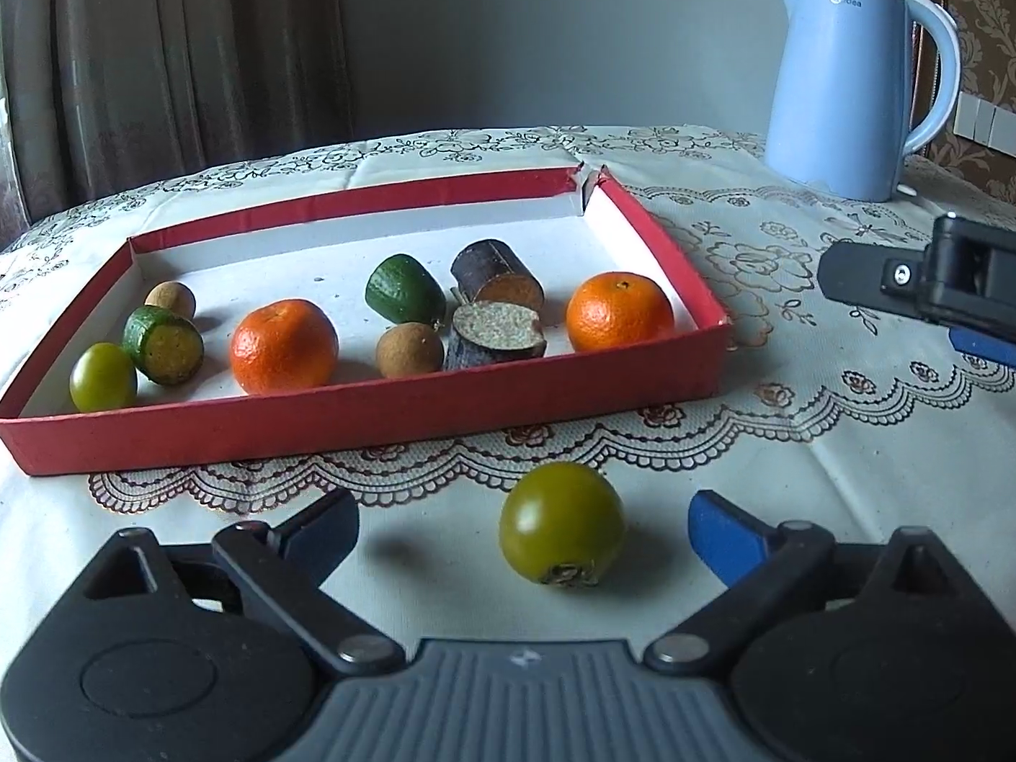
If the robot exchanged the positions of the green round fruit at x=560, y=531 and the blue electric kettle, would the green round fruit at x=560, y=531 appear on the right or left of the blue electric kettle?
Right
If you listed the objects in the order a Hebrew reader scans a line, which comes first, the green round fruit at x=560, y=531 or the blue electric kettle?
The blue electric kettle
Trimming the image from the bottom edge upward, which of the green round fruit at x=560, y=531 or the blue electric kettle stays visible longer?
The blue electric kettle
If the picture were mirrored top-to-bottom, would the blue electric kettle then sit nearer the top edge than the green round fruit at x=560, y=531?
No
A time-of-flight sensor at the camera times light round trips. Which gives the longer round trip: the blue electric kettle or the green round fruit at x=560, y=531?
The blue electric kettle
